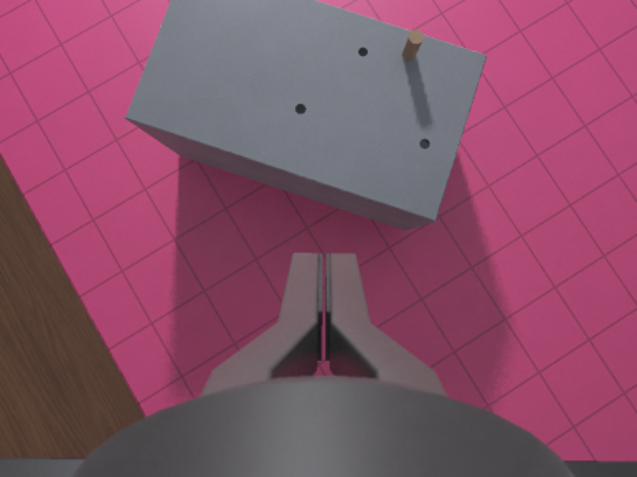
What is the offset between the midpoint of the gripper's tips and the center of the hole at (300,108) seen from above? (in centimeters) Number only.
7
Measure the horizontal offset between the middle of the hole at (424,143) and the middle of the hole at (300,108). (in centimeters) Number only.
5
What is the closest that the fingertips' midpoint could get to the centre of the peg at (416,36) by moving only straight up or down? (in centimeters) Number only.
10
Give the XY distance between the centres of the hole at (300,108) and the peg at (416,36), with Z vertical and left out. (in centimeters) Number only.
5
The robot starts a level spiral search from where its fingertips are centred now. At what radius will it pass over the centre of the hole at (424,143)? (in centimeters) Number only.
7
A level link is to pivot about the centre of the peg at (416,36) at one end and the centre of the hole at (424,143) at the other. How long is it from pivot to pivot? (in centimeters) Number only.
4
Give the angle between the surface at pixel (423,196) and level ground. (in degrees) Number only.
0
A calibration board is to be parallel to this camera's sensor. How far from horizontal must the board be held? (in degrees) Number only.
2
